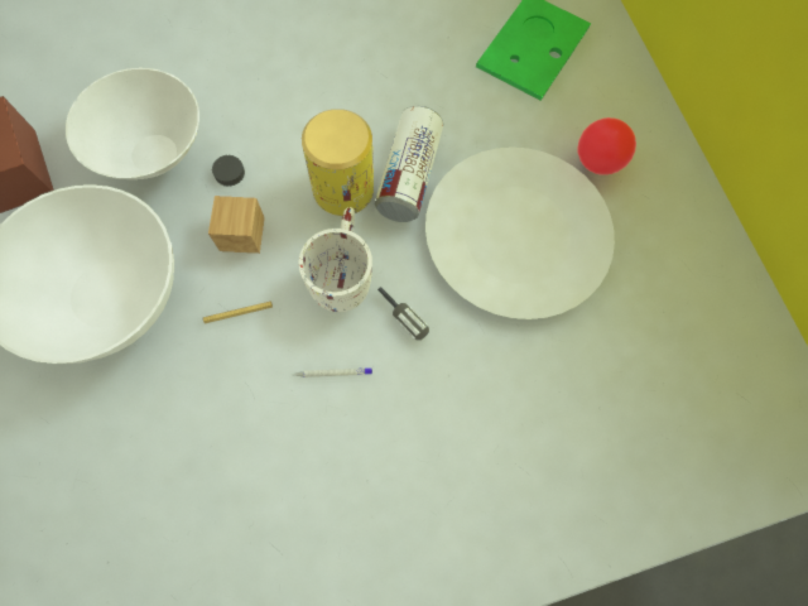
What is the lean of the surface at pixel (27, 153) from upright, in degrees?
0°
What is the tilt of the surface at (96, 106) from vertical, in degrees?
31°
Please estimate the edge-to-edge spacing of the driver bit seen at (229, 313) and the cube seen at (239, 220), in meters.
0.06 m
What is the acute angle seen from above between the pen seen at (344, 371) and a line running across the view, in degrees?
3°
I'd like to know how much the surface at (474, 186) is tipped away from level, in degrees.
18°
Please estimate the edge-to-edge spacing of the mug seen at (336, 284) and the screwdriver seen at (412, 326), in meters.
0.01 m
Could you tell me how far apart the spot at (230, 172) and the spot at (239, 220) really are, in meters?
0.09 m
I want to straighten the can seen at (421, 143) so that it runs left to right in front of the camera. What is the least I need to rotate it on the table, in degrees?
76°
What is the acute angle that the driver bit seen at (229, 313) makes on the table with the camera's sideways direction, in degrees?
15°
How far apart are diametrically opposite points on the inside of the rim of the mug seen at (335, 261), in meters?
0.07 m
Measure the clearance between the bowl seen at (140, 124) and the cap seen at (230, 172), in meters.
0.03 m
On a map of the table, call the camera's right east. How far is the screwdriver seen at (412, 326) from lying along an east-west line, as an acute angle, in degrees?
47°
